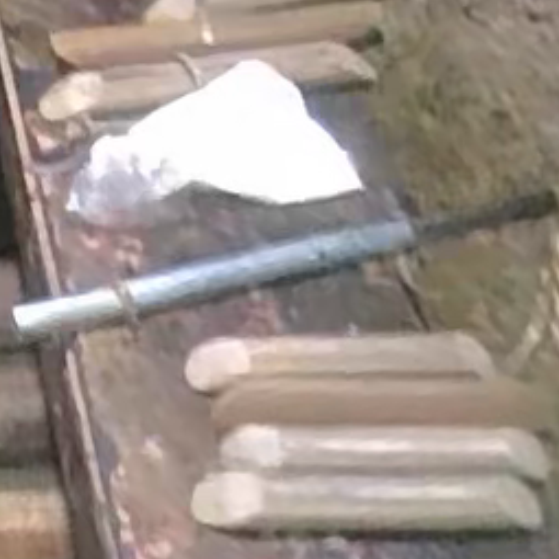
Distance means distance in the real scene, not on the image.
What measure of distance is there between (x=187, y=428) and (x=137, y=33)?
194mm

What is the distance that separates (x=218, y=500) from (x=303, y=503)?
0.03 metres

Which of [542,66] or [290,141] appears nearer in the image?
[290,141]

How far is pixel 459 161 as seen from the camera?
588 mm

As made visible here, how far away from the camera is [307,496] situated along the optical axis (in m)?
0.46

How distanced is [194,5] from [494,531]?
0.26 m

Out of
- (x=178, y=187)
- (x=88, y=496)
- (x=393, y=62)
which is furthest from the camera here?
(x=393, y=62)

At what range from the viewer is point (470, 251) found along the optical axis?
556 mm

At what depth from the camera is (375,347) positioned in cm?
49.7

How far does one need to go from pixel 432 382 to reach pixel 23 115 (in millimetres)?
205

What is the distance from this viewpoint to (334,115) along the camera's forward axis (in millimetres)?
586

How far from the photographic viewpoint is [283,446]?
46.7cm

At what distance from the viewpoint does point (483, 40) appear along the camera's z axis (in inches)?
25.30

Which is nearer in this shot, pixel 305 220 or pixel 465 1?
pixel 305 220

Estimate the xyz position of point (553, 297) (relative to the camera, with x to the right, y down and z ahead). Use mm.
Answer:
(108, 6, 540)

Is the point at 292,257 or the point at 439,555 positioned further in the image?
the point at 292,257

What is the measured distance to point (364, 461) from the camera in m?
0.47

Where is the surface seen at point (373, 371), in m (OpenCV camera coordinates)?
(0.034, 0.033, 0.491)

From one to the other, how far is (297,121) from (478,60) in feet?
0.37

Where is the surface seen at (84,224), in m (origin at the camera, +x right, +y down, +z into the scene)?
(-0.077, -0.021, 0.516)

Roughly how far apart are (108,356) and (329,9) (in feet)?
0.74

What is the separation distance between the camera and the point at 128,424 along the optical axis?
1.538 feet

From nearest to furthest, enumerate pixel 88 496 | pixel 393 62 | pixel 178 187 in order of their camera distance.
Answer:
pixel 88 496, pixel 178 187, pixel 393 62
